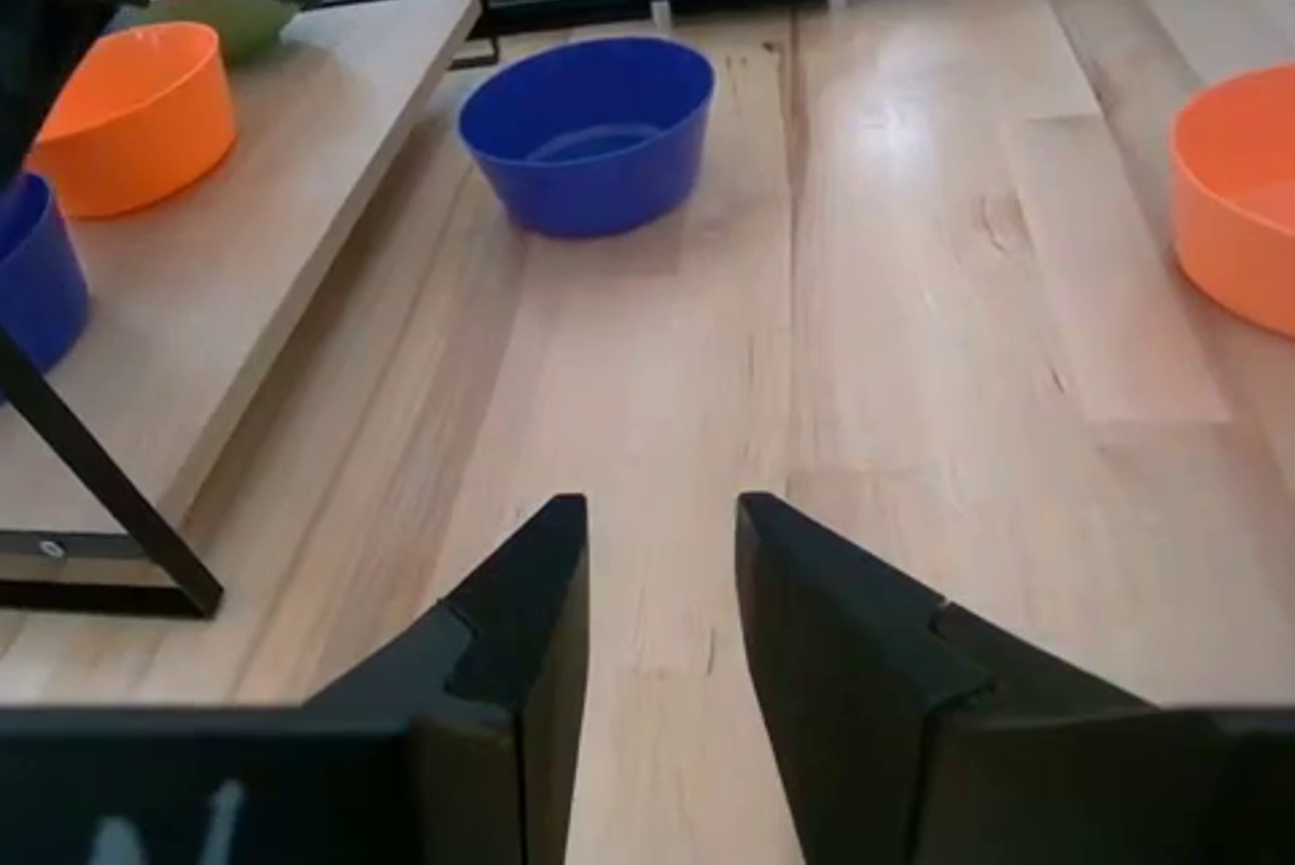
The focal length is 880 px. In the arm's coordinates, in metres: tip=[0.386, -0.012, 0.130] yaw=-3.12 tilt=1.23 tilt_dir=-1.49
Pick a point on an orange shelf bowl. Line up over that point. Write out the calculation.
Orange shelf bowl: pixel (138, 117)
Where the gripper would land: below the picture
Gap right in the picture ≈ -0.215 m
Gap up in the picture ≈ 0.296 m
Picture right, in the arm's axes = (cos(yaw), sin(yaw)) = (cos(-3.12), sin(-3.12)) = (-1.000, -0.022)
Picture up, in the arm's axes = (-sin(yaw), cos(yaw)) = (0.022, -1.000)
Move = gap right × picture right + gap up × picture up = -0.215 × (-1.000, -0.022) + 0.296 × (0.022, -1.000) = (0.222, -0.291) m
Goal = tip + move = (0.386, -0.012) + (0.222, -0.291) = (0.608, -0.303) m
Length of the move = √(0.222² + (-0.291)²) = 0.366 m
Already lined up (within 0.02 m)? 0.366 ≥ 0.02, so no
